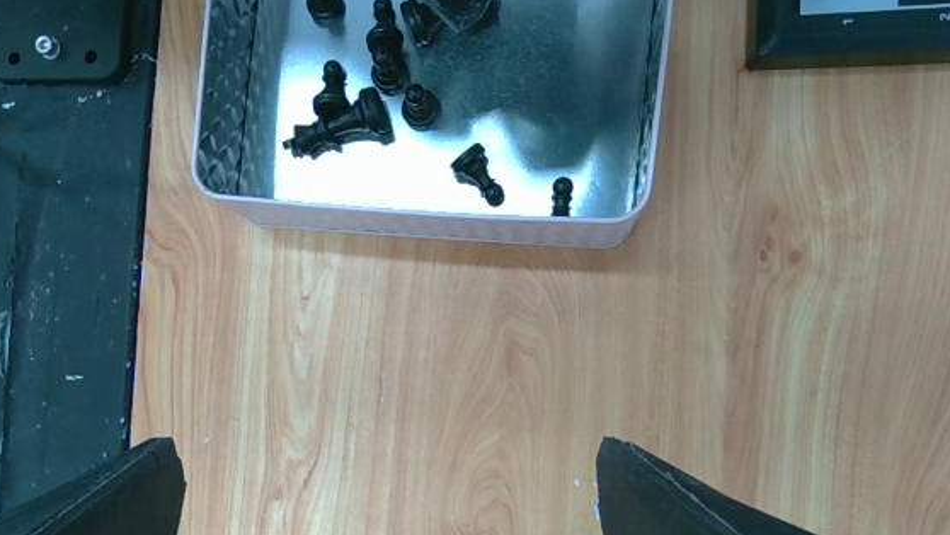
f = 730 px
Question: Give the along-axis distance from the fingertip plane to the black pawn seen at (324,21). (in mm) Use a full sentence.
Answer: The remaining forward travel before the fingers are even with the black pawn seen at (324,21) is 241 mm.

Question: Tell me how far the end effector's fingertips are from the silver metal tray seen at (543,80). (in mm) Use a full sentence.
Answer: Right now, the silver metal tray seen at (543,80) is 218 mm from the gripper tips.

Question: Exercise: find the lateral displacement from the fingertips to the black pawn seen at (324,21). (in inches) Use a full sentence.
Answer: The left-right offset of the black pawn seen at (324,21) with respect to the end effector is 0.9 in to the left.

